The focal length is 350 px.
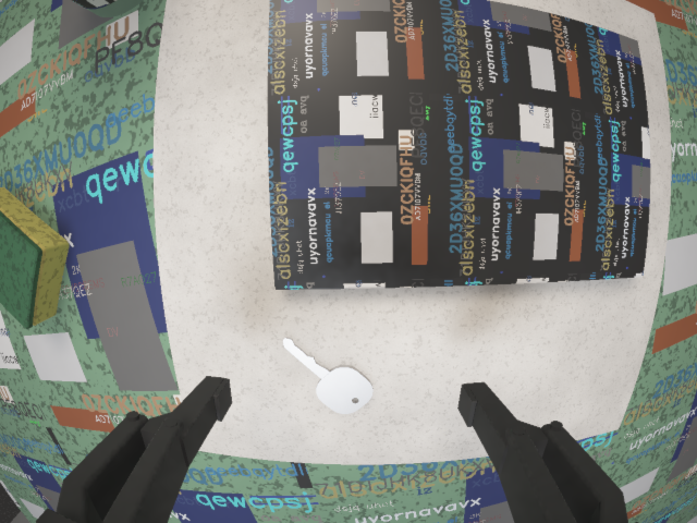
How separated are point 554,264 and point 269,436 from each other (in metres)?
0.187

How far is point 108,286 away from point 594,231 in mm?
273

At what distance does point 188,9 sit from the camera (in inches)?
5.61

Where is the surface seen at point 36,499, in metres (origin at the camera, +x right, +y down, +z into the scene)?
(-0.388, 0.296, 0.239)

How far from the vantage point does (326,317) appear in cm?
17.5

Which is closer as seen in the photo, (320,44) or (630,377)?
(320,44)

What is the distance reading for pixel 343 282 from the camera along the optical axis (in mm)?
158

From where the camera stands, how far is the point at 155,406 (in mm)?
192

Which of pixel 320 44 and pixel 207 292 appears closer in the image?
pixel 320 44

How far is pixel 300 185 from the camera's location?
14.9 cm

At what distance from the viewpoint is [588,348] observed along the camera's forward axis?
0.178m

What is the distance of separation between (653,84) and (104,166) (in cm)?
33.8

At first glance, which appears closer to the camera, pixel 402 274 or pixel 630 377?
pixel 402 274

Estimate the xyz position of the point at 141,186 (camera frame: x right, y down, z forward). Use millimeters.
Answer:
(-112, -40, 164)

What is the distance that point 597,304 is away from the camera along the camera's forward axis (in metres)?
0.172

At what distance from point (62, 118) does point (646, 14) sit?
1.264ft

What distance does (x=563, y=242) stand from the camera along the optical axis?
0.152 meters
